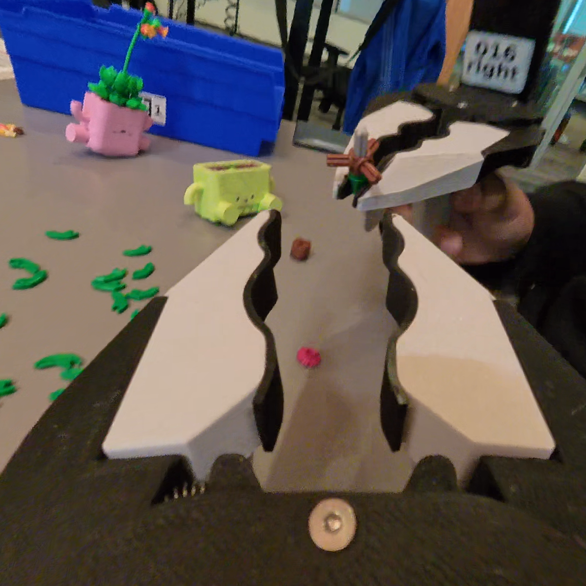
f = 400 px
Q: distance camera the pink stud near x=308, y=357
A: The camera is separated from the pink stud near x=308, y=357 by 24.4 cm.
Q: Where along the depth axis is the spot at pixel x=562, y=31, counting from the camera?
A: Looking through the camera, the spot at pixel x=562, y=31 is about 413.0 cm away.
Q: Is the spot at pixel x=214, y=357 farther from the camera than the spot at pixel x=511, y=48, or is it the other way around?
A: Checking the spot at pixel x=214, y=357 against the spot at pixel x=511, y=48, the farther from the camera turns out to be the spot at pixel x=511, y=48.
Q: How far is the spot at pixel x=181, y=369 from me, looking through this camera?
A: Looking through the camera, the spot at pixel x=181, y=369 is about 8.1 cm away.
